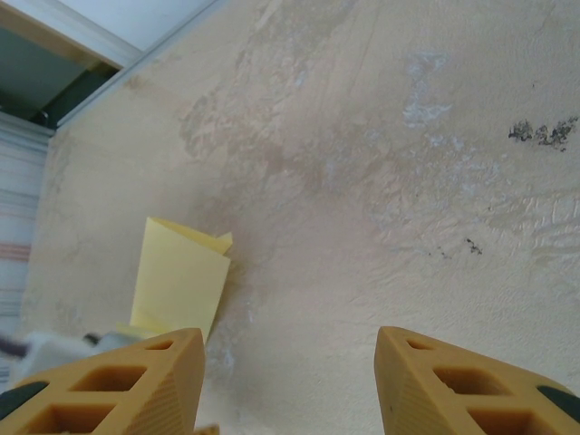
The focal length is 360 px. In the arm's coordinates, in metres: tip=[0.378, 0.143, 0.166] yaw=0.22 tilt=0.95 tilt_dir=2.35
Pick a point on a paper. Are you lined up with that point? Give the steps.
Paper: at (184, 266)
Where the gripper would land if lowered vertically: (446, 332)
Gap right in the picture ≈ -0.216 m
Gap up in the picture ≈ 0.055 m
Picture right, in the arm's axes = (cos(yaw), sin(yaw)) = (cos(0.22), sin(0.22)) = (0.976, 0.218)
Picture up, in the arm's axes = (-sin(yaw), cos(yaw)) = (-0.218, 0.976)
Move = gap right × picture right + gap up × picture up = -0.216 × (0.976, 0.218) + 0.055 × (-0.218, 0.976) = (-0.223, 0.007) m
Target = tip + move = (0.378, 0.143) + (-0.223, 0.007) = (0.155, 0.150) m
Length of the move = √((-0.223)² + 0.007²) = 0.223 m
Lined up (within 0.02 m)? 0.223 ≥ 0.02, so no
